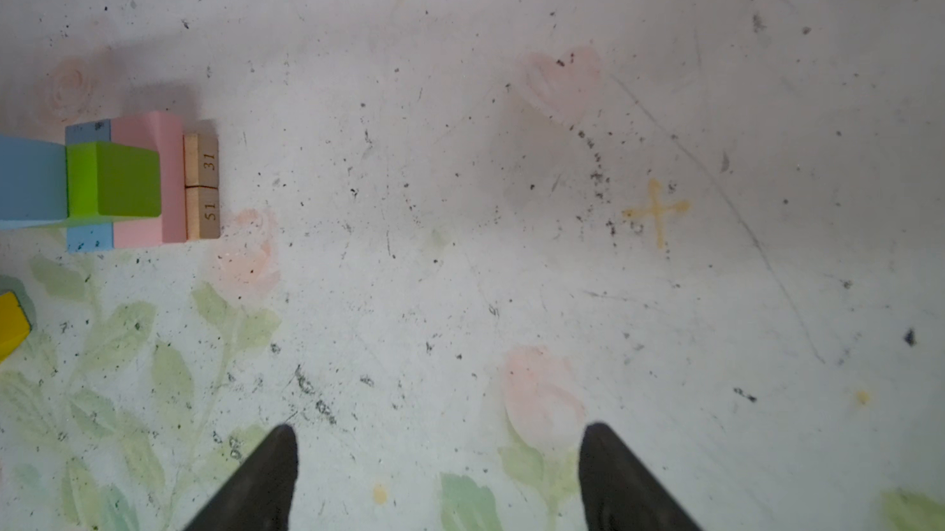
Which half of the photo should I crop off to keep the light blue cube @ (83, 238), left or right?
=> right
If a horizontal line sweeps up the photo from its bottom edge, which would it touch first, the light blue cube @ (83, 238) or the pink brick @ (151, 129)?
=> the light blue cube
